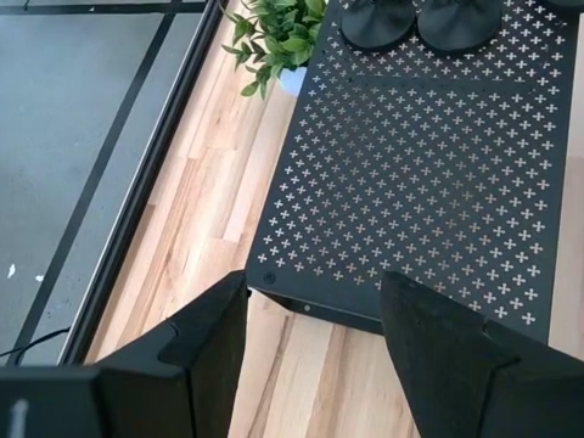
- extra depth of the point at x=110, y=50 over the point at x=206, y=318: 1928 millimetres
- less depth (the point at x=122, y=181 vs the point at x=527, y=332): the point at x=527, y=332
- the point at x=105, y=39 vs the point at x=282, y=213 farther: the point at x=105, y=39
